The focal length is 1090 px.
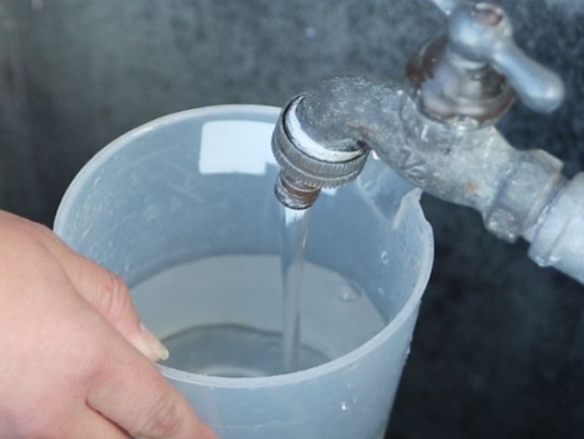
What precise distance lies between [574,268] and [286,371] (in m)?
0.26

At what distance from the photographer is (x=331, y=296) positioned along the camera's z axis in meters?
0.66

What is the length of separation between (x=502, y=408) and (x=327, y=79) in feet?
1.25

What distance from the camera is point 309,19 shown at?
626mm

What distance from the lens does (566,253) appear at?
0.42m

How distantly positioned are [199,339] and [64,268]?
0.23m

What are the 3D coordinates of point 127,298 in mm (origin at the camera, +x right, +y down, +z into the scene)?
(-74, 35, 490)

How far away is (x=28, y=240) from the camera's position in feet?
1.48

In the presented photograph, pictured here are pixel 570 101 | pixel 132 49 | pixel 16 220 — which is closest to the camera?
pixel 16 220

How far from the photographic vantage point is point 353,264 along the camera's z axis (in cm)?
64

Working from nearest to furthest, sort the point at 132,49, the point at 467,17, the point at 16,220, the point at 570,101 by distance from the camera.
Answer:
the point at 467,17 → the point at 16,220 → the point at 570,101 → the point at 132,49

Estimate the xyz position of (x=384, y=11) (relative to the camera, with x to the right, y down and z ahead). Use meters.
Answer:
(0.05, -0.11, 0.60)

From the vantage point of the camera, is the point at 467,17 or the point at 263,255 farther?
the point at 263,255

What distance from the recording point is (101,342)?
1.44 feet

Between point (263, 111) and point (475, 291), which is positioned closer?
point (263, 111)

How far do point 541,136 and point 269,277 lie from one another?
0.19 m

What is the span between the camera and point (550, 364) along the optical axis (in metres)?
0.71

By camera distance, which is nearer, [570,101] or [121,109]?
[570,101]

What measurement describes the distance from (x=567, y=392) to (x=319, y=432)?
25 cm

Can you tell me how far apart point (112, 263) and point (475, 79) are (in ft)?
0.94

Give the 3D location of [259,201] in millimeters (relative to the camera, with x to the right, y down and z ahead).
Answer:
(-19, -10, 641)

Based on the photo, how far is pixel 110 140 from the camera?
0.74 meters

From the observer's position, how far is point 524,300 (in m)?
0.69
